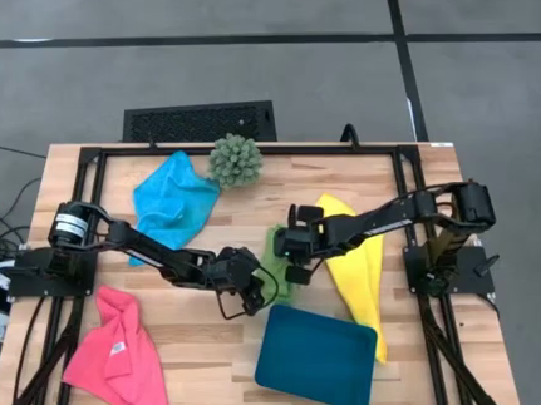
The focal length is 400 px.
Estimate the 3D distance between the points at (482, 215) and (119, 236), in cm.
61.7
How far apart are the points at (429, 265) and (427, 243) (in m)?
0.048
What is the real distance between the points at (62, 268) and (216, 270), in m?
0.351
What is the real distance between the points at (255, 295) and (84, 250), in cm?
39.2
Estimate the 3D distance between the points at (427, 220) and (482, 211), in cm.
8.5
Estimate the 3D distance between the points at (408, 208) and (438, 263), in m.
0.262
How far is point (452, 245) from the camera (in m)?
0.810
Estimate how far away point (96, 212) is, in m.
0.730
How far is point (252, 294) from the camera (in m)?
0.909
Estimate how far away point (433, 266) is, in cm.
89.5
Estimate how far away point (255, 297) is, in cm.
90.2
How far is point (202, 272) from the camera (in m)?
0.843
